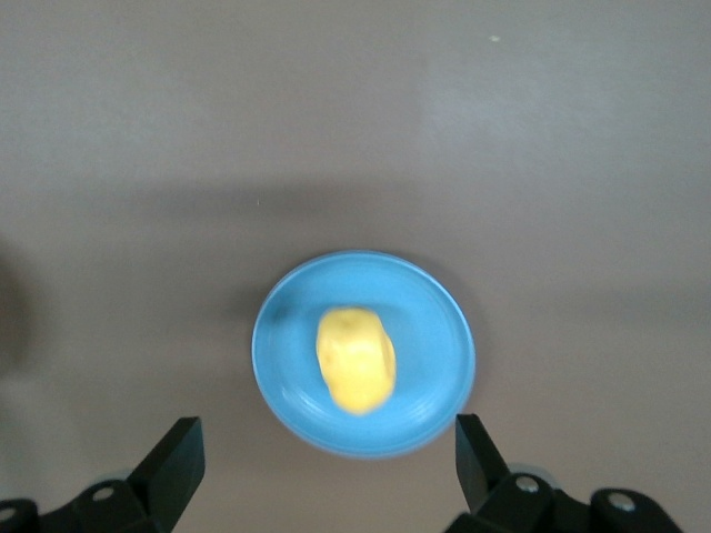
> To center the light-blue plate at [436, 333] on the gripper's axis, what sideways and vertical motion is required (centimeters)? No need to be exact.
Right by 8 cm / down by 2 cm.
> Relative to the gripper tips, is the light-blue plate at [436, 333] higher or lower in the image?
Higher.
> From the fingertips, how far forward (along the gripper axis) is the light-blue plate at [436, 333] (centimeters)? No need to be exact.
Roughly 21 cm.
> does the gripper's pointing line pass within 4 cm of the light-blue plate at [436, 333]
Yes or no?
No.
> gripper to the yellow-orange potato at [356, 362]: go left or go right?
Right.
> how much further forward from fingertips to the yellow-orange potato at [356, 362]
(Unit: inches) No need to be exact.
Roughly 7 in.
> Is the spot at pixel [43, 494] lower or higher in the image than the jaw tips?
Lower.
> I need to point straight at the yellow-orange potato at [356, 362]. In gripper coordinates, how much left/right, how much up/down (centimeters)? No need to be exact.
Right by 1 cm / down by 4 cm.
